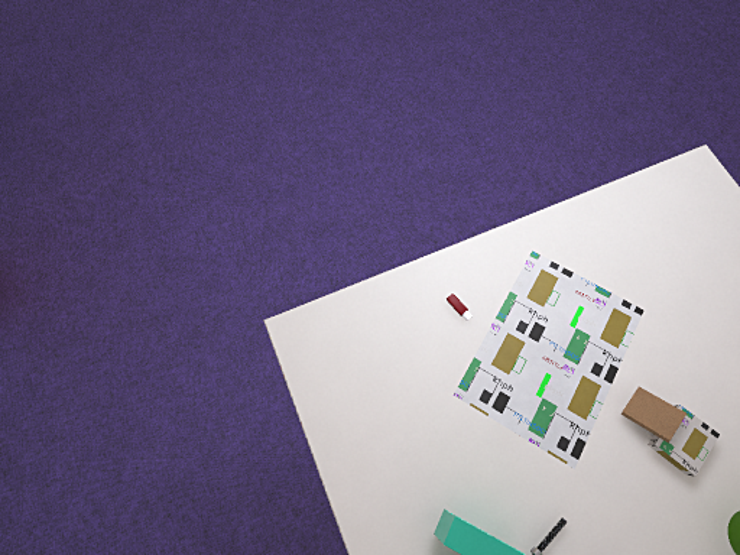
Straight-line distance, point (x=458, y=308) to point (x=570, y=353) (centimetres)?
20 cm.
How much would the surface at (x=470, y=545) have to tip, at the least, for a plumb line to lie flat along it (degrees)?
90°.
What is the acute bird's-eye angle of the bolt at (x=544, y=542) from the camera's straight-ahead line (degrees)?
46°.
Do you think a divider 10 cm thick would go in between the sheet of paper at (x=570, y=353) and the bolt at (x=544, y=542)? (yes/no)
No.
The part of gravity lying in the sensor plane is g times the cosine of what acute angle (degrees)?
70°.
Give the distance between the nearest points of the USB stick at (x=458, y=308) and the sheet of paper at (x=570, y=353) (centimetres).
4 cm.
